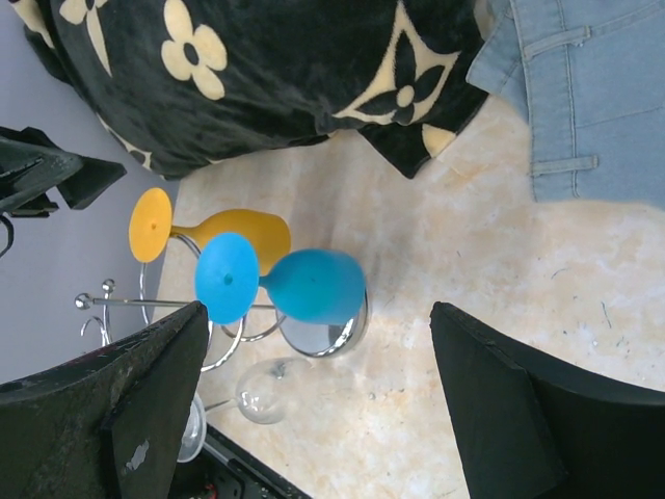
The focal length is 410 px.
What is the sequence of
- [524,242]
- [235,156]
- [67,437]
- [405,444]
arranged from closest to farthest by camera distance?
[67,437] → [524,242] → [405,444] → [235,156]

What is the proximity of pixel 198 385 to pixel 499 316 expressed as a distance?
518 millimetres

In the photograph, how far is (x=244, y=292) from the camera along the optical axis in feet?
1.039

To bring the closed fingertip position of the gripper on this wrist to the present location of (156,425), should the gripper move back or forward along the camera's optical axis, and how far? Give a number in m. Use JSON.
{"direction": "back", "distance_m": 0.047}

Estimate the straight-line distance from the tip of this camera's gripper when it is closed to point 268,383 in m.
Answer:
0.309

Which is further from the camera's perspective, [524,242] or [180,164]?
[180,164]

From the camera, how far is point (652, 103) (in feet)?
1.151

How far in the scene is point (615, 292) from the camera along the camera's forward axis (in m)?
0.373

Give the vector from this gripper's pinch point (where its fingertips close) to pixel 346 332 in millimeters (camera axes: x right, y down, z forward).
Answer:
(22, 81, 370)

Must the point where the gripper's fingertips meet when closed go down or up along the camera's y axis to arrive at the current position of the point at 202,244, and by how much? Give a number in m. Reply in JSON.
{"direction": "up", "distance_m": 0.029}

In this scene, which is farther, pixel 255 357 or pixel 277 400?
pixel 255 357

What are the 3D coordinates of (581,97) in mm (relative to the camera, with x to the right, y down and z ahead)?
(238, -149, 385)

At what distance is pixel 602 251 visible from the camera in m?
0.382

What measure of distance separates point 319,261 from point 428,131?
22.3 cm

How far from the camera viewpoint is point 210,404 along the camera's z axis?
0.681 metres

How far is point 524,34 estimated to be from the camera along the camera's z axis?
1.323 ft

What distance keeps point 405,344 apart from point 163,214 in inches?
12.07

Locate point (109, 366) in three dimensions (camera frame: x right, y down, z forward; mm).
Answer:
(-47, 24, 85)

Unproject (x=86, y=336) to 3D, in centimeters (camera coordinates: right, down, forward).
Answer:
(-47.6, 16.2, 78.2)

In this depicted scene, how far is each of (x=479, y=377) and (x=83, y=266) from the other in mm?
821

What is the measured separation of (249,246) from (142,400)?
0.228 m

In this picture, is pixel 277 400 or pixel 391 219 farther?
pixel 391 219

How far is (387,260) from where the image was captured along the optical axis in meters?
0.516

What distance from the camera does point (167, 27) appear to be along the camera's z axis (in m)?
0.452

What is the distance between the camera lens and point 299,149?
2.050 ft

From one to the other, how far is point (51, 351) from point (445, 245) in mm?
723

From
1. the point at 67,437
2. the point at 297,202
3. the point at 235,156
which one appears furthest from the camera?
the point at 235,156
